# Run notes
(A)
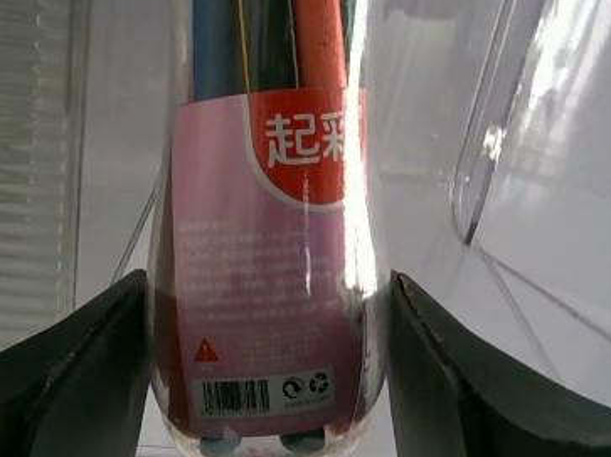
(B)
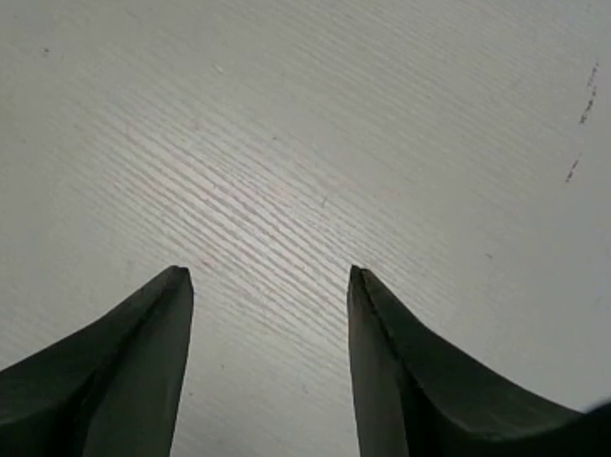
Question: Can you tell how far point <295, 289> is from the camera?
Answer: Roughly 29.9cm.

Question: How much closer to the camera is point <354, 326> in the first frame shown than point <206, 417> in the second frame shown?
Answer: 16.7cm.

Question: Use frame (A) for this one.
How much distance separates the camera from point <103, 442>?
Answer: Roughly 10.6cm.

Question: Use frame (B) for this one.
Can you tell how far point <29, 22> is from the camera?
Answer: Roughly 31.4cm.

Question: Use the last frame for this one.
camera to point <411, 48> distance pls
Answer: Roughly 33.1cm.

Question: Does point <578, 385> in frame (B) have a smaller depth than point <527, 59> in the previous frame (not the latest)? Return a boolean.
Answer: True

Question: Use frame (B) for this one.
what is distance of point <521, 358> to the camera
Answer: Roughly 30.2cm.

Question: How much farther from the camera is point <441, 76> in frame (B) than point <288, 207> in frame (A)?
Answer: 22.0cm.

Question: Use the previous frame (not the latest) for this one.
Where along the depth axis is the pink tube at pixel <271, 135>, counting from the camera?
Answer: Roughly 10.7cm.

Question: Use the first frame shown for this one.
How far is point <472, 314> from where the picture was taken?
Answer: Roughly 43.9cm.

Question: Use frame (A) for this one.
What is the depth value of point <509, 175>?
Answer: Roughly 39.2cm.

